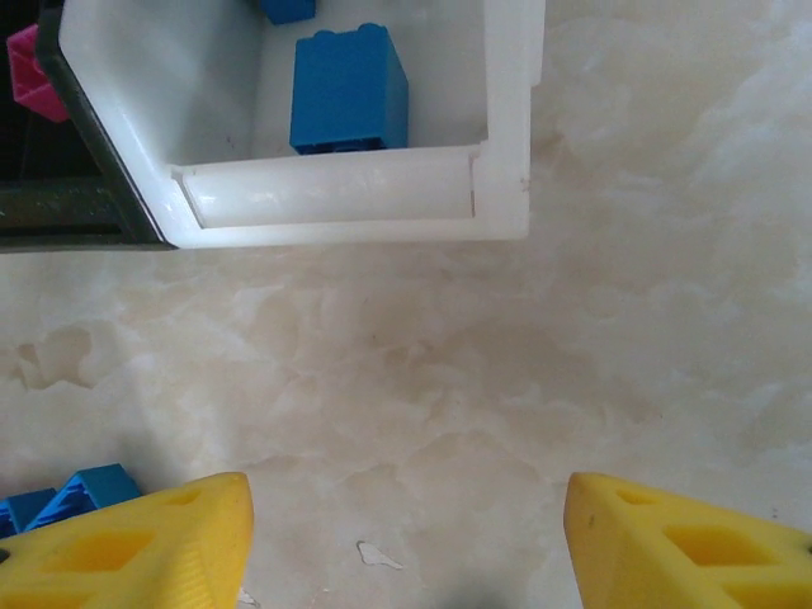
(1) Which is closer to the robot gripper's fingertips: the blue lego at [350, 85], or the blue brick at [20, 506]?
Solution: the blue lego
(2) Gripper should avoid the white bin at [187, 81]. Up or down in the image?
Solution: down
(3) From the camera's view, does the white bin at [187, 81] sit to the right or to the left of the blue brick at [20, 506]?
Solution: right
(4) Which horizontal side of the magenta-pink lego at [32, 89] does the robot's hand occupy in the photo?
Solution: right
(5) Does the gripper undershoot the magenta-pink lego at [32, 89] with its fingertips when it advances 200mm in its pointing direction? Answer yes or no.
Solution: no
